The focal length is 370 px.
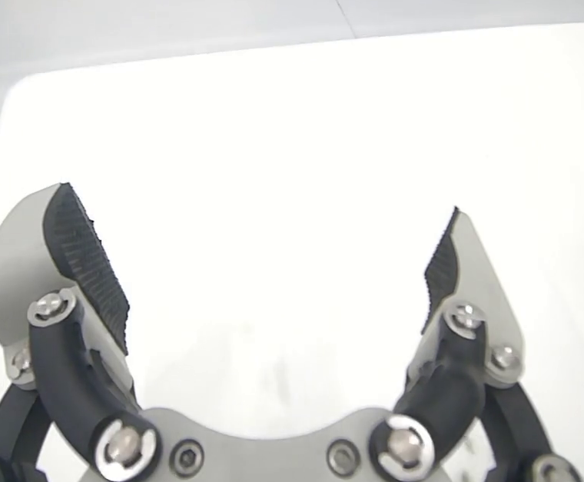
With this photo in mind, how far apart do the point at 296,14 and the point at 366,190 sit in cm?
135.4

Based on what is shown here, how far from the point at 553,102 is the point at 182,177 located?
1.209ft

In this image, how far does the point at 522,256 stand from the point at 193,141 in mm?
276

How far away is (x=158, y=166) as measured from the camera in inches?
11.40

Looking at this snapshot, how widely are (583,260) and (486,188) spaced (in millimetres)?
88

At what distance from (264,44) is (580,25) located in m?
1.076

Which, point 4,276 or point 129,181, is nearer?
point 4,276

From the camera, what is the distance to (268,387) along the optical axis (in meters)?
0.230

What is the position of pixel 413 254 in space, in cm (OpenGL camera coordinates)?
(8.9, -1.0, -27.5)

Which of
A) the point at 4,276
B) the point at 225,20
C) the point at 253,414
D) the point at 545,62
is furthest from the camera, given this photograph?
the point at 225,20

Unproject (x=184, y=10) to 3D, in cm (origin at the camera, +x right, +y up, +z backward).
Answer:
(-42.2, 90.6, -133.2)

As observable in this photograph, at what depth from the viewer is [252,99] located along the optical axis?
0.331 meters

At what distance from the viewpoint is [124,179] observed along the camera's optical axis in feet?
0.926

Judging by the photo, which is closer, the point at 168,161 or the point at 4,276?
the point at 4,276

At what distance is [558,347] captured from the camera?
0.255 m

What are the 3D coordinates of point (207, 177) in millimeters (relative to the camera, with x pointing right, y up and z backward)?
(-68, 50, -289)

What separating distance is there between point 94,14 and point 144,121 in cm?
140.7

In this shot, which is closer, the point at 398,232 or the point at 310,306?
the point at 310,306

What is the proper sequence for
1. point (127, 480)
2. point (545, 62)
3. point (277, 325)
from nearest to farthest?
point (127, 480), point (277, 325), point (545, 62)

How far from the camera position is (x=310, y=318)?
24.9 centimetres

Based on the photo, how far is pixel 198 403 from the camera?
0.223 metres

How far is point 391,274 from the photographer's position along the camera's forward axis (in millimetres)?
267

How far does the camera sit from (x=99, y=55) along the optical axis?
1.214 meters
